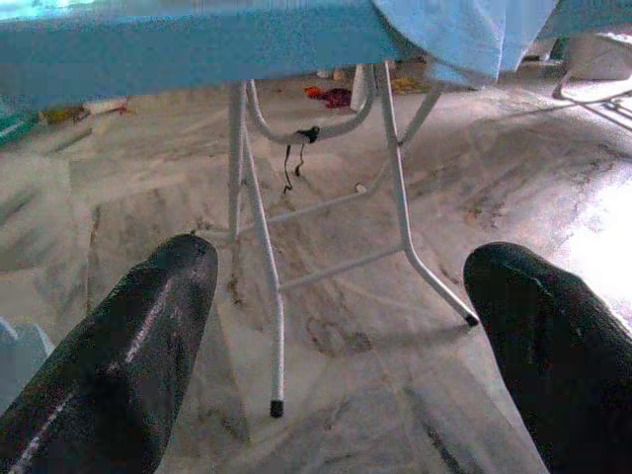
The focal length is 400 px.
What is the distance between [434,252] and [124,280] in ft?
3.608

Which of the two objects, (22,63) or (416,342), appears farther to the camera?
(416,342)

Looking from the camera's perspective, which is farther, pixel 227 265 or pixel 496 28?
pixel 227 265

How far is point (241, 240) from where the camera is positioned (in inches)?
45.27

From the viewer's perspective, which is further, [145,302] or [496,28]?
[496,28]

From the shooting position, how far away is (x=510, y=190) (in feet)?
4.378

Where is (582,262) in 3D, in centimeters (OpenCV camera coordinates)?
(72.1, 6.8, 110.0)

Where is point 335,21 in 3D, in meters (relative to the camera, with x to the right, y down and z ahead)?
(0.010, -0.135, 0.250)

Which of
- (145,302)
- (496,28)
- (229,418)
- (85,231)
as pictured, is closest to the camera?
(145,302)

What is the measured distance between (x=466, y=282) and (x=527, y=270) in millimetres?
26

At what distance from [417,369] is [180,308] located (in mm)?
866

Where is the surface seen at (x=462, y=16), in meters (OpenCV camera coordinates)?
(0.095, -0.147, 0.265)

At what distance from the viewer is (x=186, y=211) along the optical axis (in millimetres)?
1249

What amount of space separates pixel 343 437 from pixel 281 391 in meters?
0.147

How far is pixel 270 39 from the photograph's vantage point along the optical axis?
24.2 cm

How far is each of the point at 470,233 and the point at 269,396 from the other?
730mm

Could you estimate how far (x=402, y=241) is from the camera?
934 millimetres

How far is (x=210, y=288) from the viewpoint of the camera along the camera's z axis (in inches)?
3.78

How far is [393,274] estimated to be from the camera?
1.053 m

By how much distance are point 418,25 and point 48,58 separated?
21.7 cm

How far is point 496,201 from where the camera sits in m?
1.284

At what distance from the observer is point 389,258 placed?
109.6 cm

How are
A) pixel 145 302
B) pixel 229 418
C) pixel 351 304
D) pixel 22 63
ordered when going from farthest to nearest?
pixel 351 304 > pixel 229 418 > pixel 22 63 > pixel 145 302
